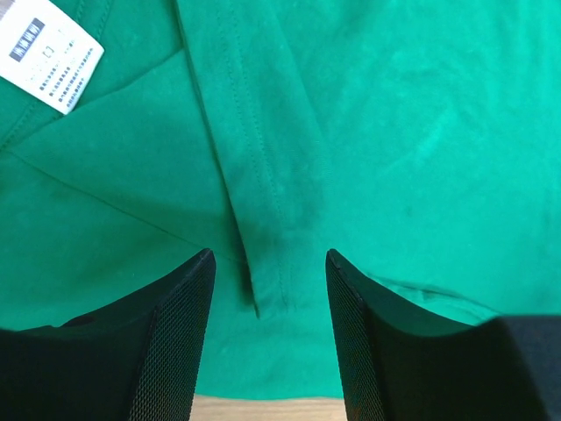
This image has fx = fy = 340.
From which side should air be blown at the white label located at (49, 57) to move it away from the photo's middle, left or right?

right

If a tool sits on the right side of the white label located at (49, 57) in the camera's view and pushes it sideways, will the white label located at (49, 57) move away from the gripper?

yes

